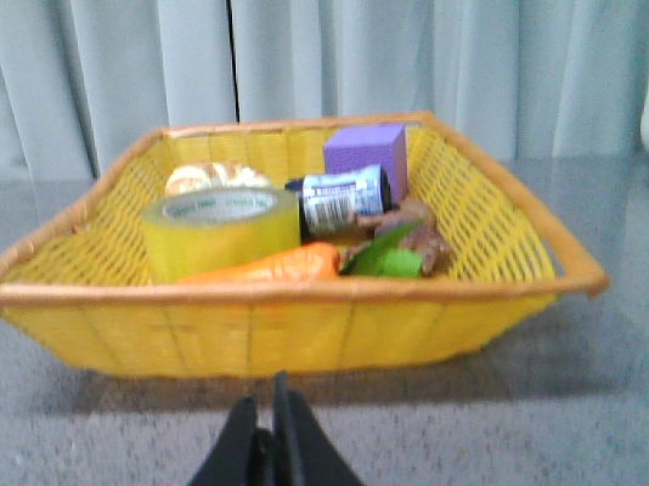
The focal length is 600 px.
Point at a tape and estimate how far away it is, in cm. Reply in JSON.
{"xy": [220, 232], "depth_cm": 37.1}
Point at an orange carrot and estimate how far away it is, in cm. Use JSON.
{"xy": [263, 263], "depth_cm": 34.5}
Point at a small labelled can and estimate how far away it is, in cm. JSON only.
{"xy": [342, 201], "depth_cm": 45.1}
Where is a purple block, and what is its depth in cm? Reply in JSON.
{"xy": [366, 151], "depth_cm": 49.8}
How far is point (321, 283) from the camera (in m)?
0.26
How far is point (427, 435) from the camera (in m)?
0.27
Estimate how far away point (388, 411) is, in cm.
28.4
